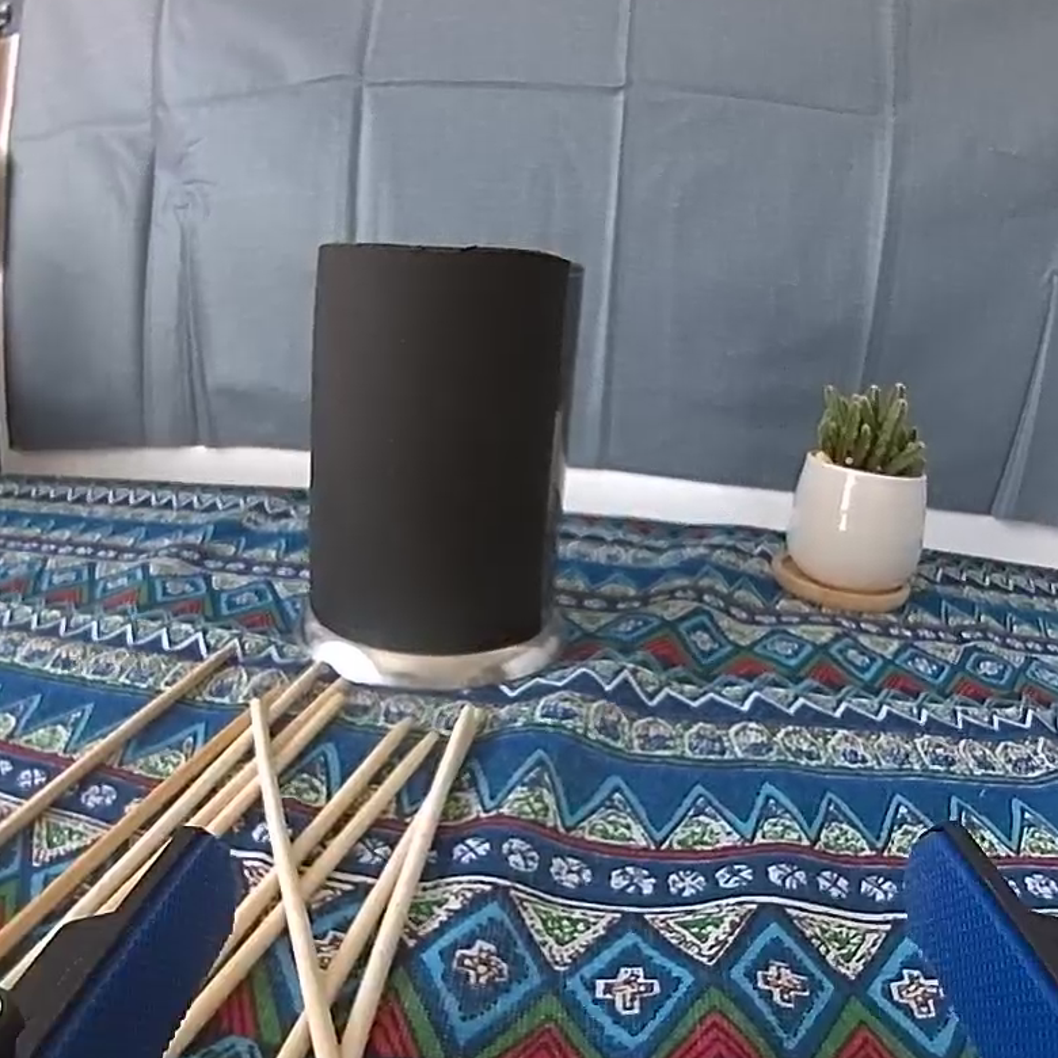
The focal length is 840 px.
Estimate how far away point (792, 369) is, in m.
0.611
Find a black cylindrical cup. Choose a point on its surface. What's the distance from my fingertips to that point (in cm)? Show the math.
Where the fingertips would meet: at (564, 830), depth ≈ 12.9 cm
Black cylindrical cup: at (437, 349), depth ≈ 27.6 cm
Forward = object depth − fingertip depth = 27.6 − 12.9 = 14.7 cm
Right of the fingertips ≈ -4.2 cm
Down from the fingertips ≈ -12.3 cm
Total distance = √(forward² + right² + down²) = √(14.7² + (-4.2)² + (-12.3)²) = 19.6 cm
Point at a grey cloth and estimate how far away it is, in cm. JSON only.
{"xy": [844, 105], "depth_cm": 53.3}
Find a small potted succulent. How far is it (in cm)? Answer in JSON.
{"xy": [859, 490], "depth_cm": 41.5}
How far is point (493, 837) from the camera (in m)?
0.224
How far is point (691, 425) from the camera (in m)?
0.634
